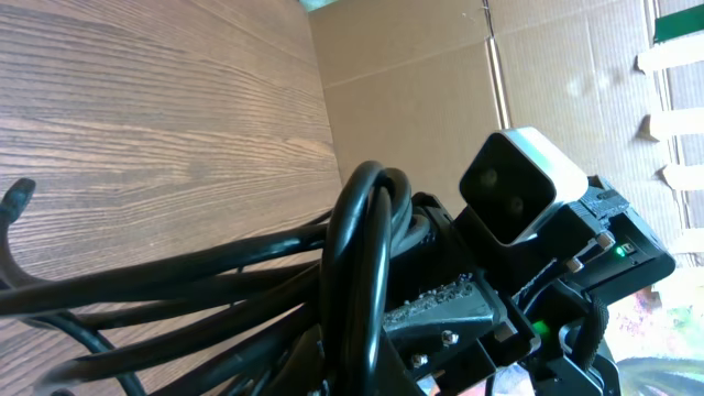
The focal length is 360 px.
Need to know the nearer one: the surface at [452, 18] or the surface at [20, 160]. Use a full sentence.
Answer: For the surface at [452, 18] versus the surface at [20, 160], closer to the camera is the surface at [20, 160].
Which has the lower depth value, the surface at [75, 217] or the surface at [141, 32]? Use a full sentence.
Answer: The surface at [75, 217] and the surface at [141, 32] differ in depth, and the closer of them is the surface at [75, 217].
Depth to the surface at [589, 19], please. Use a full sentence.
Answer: Seen from the camera, the surface at [589, 19] lies at a depth of 75.0 centimeters.
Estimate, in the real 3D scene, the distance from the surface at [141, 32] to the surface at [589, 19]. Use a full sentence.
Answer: The direct distance between the surface at [141, 32] and the surface at [589, 19] works out to 84.3 centimeters.
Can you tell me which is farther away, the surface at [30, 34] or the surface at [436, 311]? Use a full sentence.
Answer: Looking at the surface at [30, 34] and the surface at [436, 311], the one further back is the surface at [30, 34].
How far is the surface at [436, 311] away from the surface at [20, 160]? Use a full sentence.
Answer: The estimated distance from the surface at [20, 160] to the surface at [436, 311] is 37.4 centimeters.
